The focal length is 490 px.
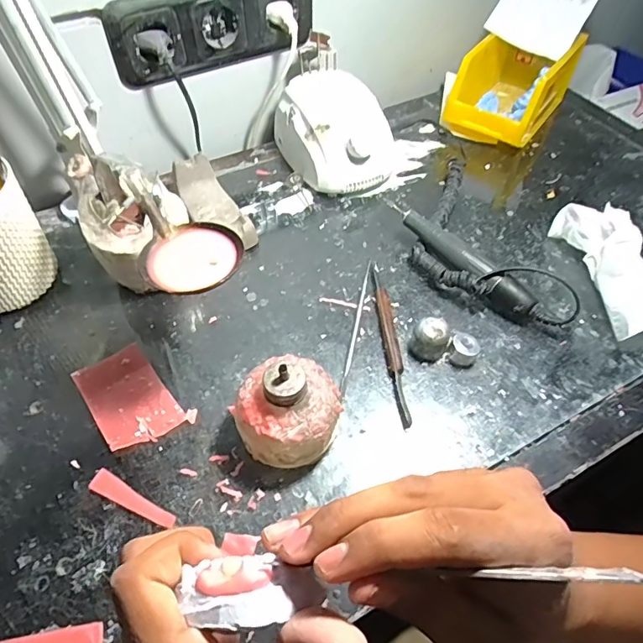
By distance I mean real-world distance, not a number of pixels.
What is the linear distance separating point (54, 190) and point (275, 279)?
0.892 feet

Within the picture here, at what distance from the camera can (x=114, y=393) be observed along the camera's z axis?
15.41 inches

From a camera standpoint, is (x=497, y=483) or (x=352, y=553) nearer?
(x=352, y=553)

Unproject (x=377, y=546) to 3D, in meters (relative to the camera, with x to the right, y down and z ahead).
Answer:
(0.020, 0.082, 0.177)

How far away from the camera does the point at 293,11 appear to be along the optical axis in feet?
1.739

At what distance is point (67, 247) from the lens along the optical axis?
0.496m

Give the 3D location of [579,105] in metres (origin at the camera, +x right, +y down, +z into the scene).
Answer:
(0.350, -0.293, 0.662)

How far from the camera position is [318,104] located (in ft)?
1.710

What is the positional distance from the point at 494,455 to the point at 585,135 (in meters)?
0.470

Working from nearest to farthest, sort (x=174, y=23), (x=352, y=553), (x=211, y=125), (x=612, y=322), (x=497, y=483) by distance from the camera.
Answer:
(x=352, y=553) → (x=497, y=483) → (x=612, y=322) → (x=174, y=23) → (x=211, y=125)

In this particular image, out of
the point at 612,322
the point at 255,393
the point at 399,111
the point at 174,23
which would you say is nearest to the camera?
the point at 255,393

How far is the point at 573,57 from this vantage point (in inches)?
23.65

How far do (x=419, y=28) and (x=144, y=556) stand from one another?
0.668 meters

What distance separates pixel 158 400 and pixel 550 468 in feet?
0.992

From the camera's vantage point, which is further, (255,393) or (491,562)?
(255,393)

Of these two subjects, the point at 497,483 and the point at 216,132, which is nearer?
the point at 497,483

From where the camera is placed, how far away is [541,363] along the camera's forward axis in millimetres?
415

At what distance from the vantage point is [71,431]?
0.375m

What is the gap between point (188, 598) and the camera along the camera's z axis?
0.193 meters

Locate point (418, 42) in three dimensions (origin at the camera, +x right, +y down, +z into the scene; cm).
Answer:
(12.7, -36.4, 63.8)

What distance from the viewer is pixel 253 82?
0.578 metres

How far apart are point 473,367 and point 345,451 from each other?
0.437 feet

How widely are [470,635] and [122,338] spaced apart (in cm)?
34.6
